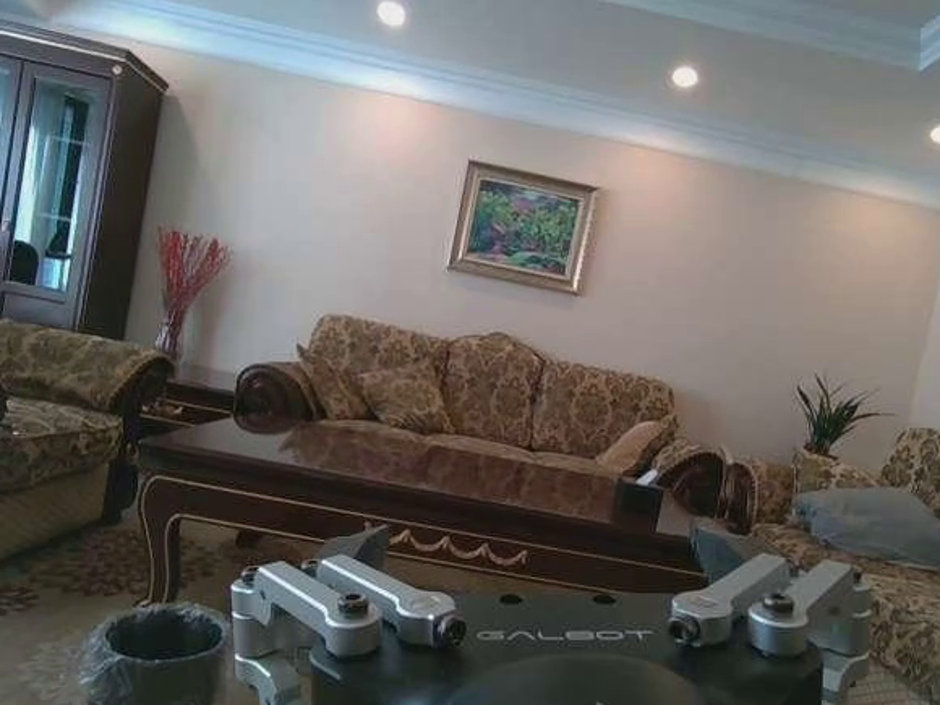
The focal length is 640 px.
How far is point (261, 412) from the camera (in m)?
2.88
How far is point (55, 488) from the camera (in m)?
1.98
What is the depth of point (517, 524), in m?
1.74
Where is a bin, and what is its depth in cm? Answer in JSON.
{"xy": [151, 678], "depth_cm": 107.5}
